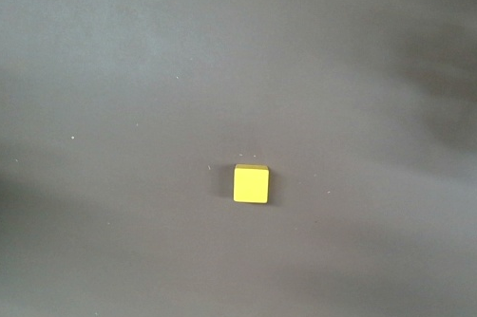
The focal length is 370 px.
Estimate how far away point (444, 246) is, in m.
0.597
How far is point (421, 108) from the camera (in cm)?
55.0
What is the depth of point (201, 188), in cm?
58.7
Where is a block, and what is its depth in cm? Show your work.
Position in the image: (251, 178)
Endpoints: (251, 165), (251, 202)
Apparent span = 202 - 165 = 37 px
Physical span ≈ 5.4 cm
Distance = focal length × physical span / apparent span = 370 × 5.4 / 37 = 54.0 cm
